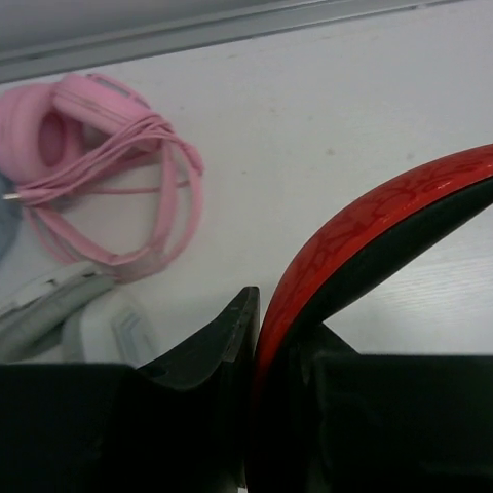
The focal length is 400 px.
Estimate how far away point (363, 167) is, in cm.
44.8
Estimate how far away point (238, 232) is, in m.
0.437
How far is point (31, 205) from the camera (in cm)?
39.0
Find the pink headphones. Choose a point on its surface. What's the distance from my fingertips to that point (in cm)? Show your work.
Where the fingertips would meet: pixel (271, 296), depth ~ 14.9 cm
Pink headphones: pixel (39, 120), depth ~ 36.9 cm
Forward = object depth - fingertip depth = 36.9 - 14.9 = 22.0 cm
Right of the fingertips ~ -22.5 cm
Down from the fingertips ~ -13.8 cm
Total distance = sqrt(forward**2 + right**2 + down**2) = sqrt(22.0**2 + (-22.5)**2 + (-13.8)**2) = 34.4 cm
